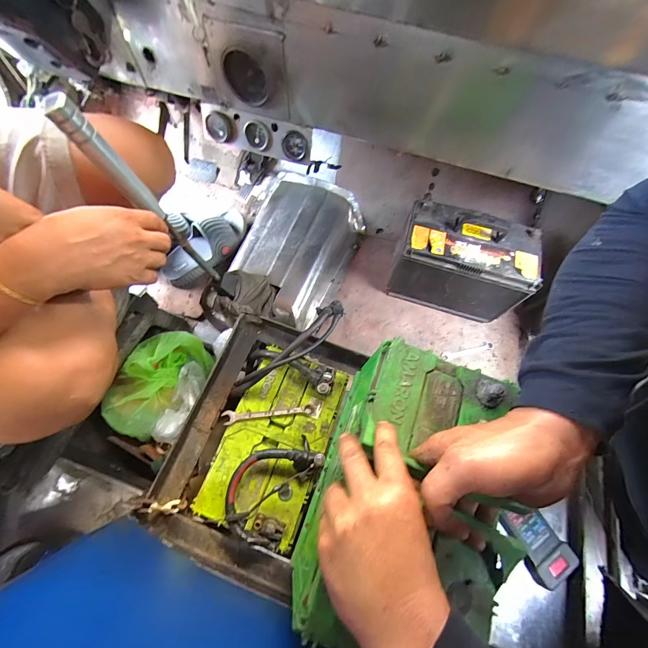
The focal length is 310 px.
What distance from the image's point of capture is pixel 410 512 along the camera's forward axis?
0.222 meters

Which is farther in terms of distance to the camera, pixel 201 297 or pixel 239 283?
pixel 201 297

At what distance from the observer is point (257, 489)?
1.597 feet

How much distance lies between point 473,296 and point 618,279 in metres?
0.502

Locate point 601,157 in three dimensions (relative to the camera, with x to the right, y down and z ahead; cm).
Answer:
(43.2, -26.0, 47.7)

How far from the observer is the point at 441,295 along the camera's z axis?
772 mm

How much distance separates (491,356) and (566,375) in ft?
2.015

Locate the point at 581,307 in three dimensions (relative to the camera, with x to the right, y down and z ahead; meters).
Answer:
(0.223, -0.014, 0.264)

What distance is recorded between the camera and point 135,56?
1.773 ft

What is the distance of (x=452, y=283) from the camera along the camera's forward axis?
72.6 cm

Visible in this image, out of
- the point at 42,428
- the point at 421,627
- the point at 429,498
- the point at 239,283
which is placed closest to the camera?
the point at 421,627

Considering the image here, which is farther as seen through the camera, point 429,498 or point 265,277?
point 265,277

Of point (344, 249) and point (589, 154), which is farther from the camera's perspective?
point (344, 249)

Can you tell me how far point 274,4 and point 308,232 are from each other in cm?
46.6

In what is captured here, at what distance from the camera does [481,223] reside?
654 mm

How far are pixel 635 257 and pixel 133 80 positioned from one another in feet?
2.649

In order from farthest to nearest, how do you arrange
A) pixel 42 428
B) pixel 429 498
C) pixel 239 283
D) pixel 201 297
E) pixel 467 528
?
pixel 201 297 > pixel 239 283 > pixel 42 428 > pixel 467 528 > pixel 429 498

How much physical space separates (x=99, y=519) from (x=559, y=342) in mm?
767

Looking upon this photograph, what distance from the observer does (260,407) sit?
53.5 cm

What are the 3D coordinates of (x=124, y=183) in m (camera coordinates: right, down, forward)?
(-0.273, -0.192, 0.419)

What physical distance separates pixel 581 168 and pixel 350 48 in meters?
0.413

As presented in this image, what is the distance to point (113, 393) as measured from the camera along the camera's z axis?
0.672m

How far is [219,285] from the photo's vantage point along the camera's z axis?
67.0cm
